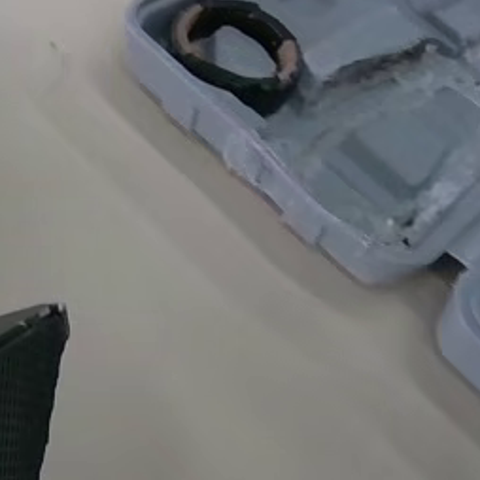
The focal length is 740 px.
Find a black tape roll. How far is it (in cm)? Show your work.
Pixel: (205, 17)
Edges: (179, 13), (295, 81)
Apparent size = √((295 - 179)² + (81 - 13)²) = 134 px
Actual size ≈ 4.2 cm
Distance from the camera = focal length × actual size / apparent size = 740 × 4.2 / 134 = 23.2 cm
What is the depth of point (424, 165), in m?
0.232
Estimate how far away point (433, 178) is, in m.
0.233
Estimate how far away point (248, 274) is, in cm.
20.3
